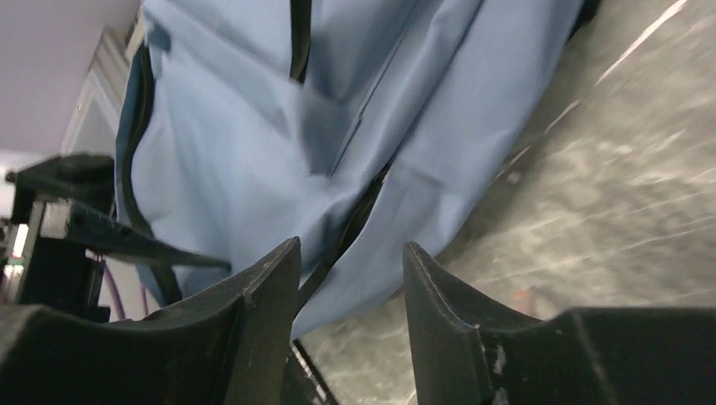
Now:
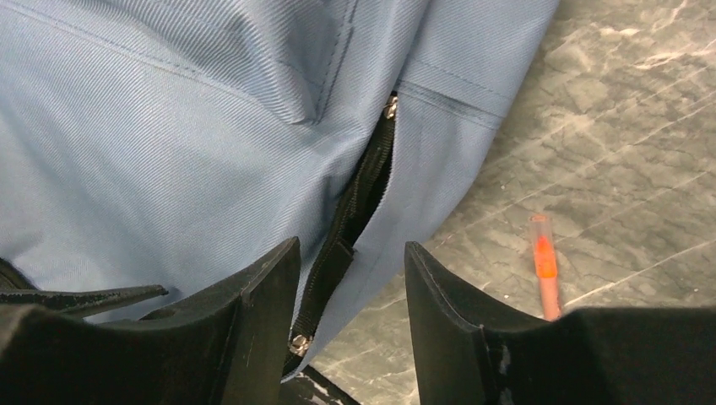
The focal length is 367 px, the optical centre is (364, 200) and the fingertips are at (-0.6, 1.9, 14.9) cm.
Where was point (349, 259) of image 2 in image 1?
[328, 274]
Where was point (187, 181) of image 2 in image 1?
[252, 197]
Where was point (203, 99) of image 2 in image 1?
[270, 147]
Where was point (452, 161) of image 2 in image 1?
[430, 223]
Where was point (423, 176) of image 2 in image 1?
[399, 229]
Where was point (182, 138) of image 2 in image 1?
[255, 169]
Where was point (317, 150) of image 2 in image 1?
[327, 195]
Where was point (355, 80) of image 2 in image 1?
[357, 154]
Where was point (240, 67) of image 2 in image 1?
[287, 133]
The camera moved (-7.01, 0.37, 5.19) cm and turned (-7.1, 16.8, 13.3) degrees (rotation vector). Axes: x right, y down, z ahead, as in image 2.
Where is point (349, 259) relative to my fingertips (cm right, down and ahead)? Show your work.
Match in image 1: (328, 274)
Lens distortion: small
With the camera's turn undone = (328, 274) rotated by (7.1, -16.8, -13.3) degrees = (230, 251)
Disparity in x = 230 − 349 = -119 px
Pixels from centre = 230 − 364 = -134 px
Depth = (focal length × move right − pixels from centre × move ahead) / disparity = (367 × (-7.01) − (-134) × 5.19) / (-119) = (-2572.67 − (-695.46)) / (-119) = -1877.21 / (-119) = 15.8 cm
Right of the camera = (x − centre x) × depth / focal length = (349 − 364) × 15.8 / 367 = -0.6 cm
Down from the camera = (y − centre y) × depth / focal length = (259 − 200) × 15.8 / 367 = 2.5 cm
From the fingertips = (right, down, depth) − fingertips = (-0.6, 2.5, 15.8) − (-0.6, 1.9, 14.9) = (0.0, 0.6, 0.9) cm
If I closed now, would that point be between the fingertips? maybe
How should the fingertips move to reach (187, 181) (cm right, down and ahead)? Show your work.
Match in image 1: (252, 197)
Lens distortion: small
With the camera's turn undone = (252, 197) rotated by (7.1, -16.8, -13.3) degrees = (116, 191)
Disparity in x = 116 − 187 = -71 px
Pixels from centre = 116 − 364 = -248 px
Depth = (focal length × move right − pixels from centre × move ahead) / disparity = (367 × (-7.01) − (-248) × 5.19) / (-71) = (-2572.67 − (-1287.12)) / (-71) = -1285.55 / (-71) = 18.1 cm
Right of the camera = (x − centre x) × depth / focal length = (187 − 364) × 18.1 / 367 = -8.7 cm
Down from the camera = (y − centre y) × depth / focal length = (181 − 200) × 18.1 / 367 = -0.9 cm
From the fingertips = (right, down, depth) − fingertips = (-8.7, -0.9, 18.1) − (-0.6, 1.9, 14.9) = (-8.1, -2.8, 3.2) cm
If I closed now, would that point be between the fingertips? no
